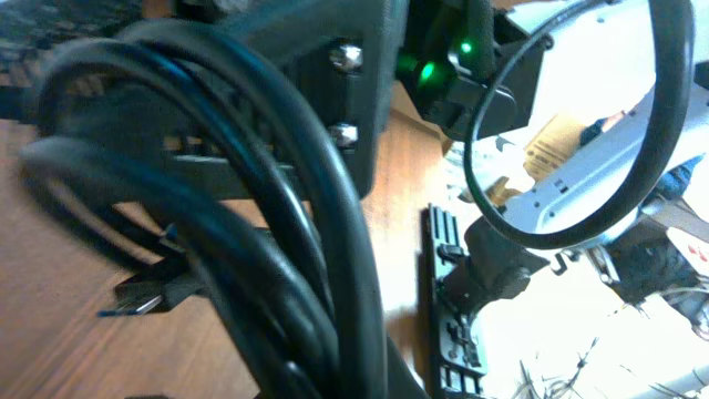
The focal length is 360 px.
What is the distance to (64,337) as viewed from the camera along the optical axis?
29.1cm

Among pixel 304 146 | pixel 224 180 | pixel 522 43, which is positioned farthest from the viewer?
pixel 522 43

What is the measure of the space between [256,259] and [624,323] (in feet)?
8.436

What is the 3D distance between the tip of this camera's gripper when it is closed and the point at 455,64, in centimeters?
15.9

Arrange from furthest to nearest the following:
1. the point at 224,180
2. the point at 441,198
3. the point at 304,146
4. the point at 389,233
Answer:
the point at 441,198 > the point at 389,233 > the point at 224,180 > the point at 304,146

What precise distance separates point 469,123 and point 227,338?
29.5 cm

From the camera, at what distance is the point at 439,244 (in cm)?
55.5

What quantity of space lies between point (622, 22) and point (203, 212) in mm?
273

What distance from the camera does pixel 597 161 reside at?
1.103 feet

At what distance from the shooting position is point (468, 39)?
0.192 m

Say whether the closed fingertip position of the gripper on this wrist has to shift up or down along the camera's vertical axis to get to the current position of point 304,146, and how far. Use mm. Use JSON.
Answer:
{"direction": "up", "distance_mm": 43}

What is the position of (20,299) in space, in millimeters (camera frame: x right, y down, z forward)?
(-277, 82, 295)

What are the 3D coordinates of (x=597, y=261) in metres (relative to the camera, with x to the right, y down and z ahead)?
(1.604, 0.401, 2.360)

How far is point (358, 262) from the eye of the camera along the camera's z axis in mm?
63

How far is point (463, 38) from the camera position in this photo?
19.3 centimetres

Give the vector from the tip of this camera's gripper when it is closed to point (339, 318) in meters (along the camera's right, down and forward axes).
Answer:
(-0.002, -0.013, -0.031)

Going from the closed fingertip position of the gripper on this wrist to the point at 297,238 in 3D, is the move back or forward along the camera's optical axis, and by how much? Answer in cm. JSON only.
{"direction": "back", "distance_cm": 2.7}

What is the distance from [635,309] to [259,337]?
2.810 meters

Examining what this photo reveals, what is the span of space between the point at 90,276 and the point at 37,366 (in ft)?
0.268

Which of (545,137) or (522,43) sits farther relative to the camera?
(545,137)

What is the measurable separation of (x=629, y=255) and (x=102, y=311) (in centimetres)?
286.6

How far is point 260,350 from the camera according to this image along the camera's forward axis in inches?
2.51

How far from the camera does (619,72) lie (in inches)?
9.96

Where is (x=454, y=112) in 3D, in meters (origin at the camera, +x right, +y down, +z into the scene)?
(0.058, -0.051, 0.210)

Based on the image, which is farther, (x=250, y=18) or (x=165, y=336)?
(x=165, y=336)

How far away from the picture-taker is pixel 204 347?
33.3 centimetres

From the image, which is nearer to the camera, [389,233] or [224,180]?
[224,180]
